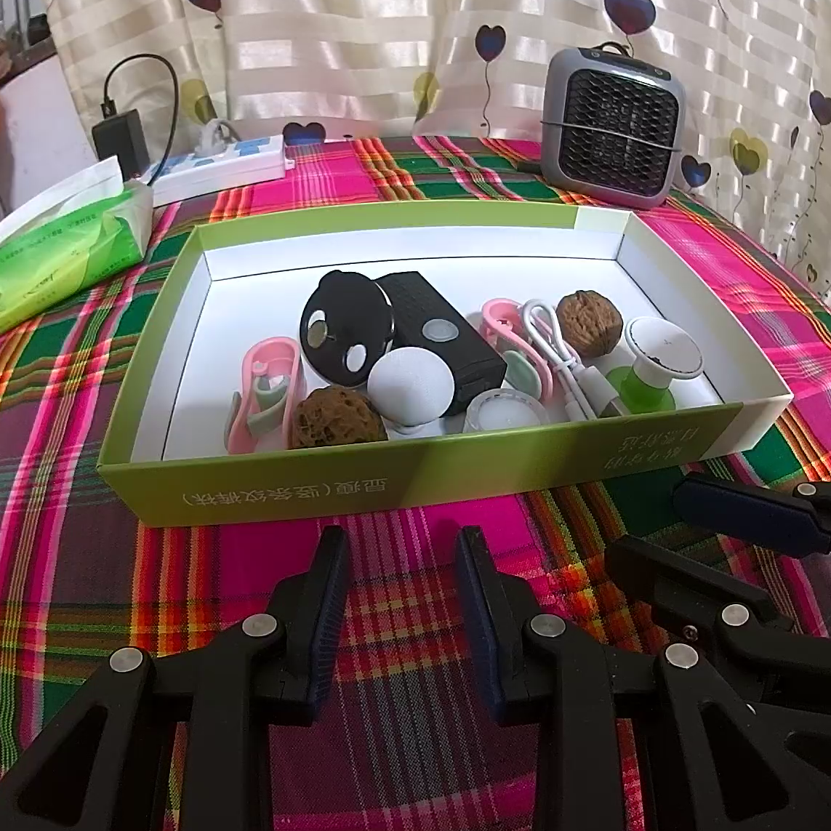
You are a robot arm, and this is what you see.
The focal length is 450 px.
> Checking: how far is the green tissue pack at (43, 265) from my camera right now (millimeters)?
204 mm
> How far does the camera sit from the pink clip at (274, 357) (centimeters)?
15.7 cm
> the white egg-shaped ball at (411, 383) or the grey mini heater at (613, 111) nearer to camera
the white egg-shaped ball
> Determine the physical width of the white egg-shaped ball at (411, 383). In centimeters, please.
2.7 cm
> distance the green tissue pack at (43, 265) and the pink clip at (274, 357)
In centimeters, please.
20.4 cm
